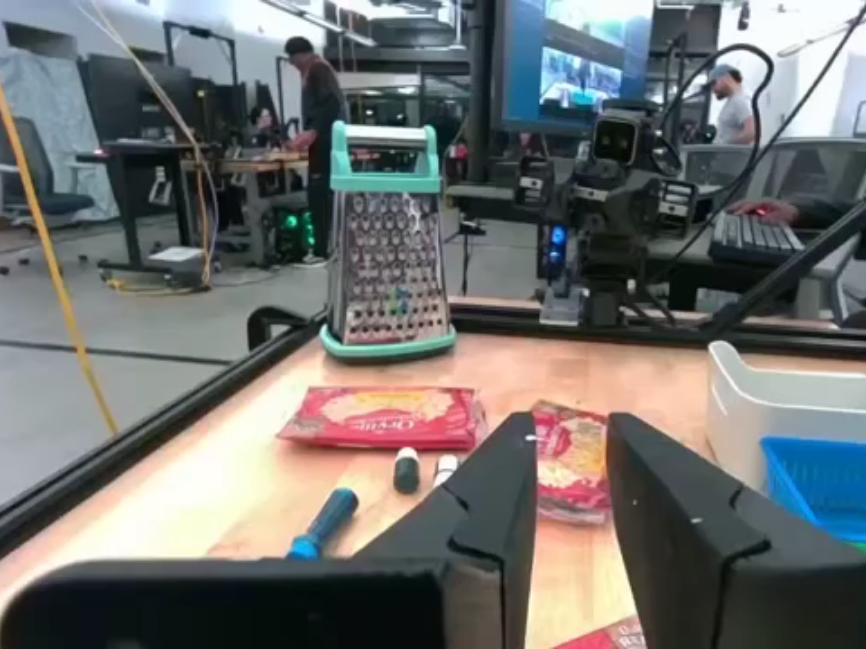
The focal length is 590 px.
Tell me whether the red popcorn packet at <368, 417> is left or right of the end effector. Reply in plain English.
In the photo, the red popcorn packet at <368, 417> is found to the left of the gripper.

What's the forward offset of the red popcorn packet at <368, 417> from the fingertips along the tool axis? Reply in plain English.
Only counting the approach direction, the red popcorn packet at <368, 417> is forward of the fingertip plane by 35.0 centimetres.

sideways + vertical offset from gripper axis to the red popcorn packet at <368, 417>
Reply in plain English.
The alignment correction needed for the red popcorn packet at <368, 417> in the end effector's frame is 13.8 centimetres left and 18.7 centimetres down.

